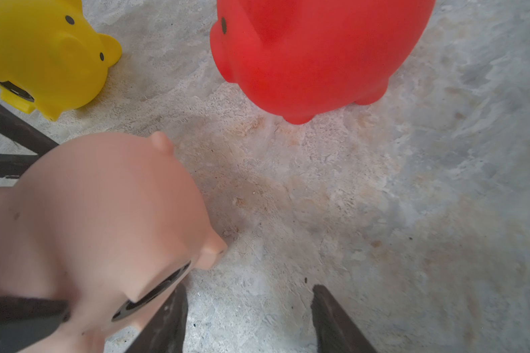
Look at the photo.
How far left/right must the TCP travel to sit in line with the yellow piggy bank at column 25, row 39?
The left/right gap between the gripper fingers and the yellow piggy bank at column 25, row 39 measures 194 mm to the left.
Determine the left-right offset of the pink pig at column 97, row 232 from the fingertips.
Taken left-right from the claw, the pink pig at column 97, row 232 is located 68 mm to the left.
What is the remaining forward travel for the fingers to reach the pink pig at column 97, row 232?
The approach-axis offset between the TCP and the pink pig at column 97, row 232 is 14 mm.
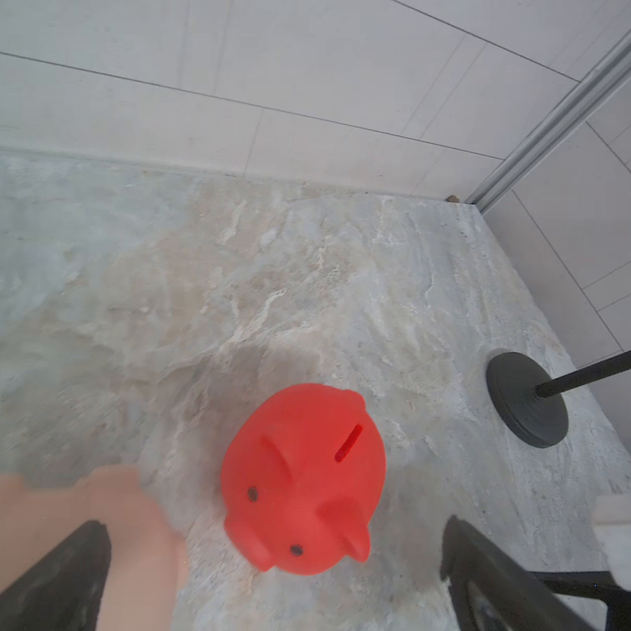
How far left/right must the TCP travel to sit in line with the black stand at column 529, row 404?
The left/right gap between the gripper fingers and the black stand at column 529, row 404 measures 296 mm to the right.
What is the remaining forward travel for the fingers to reach the black stand at column 529, row 404?
The approach-axis offset between the TCP and the black stand at column 529, row 404 is 272 mm.
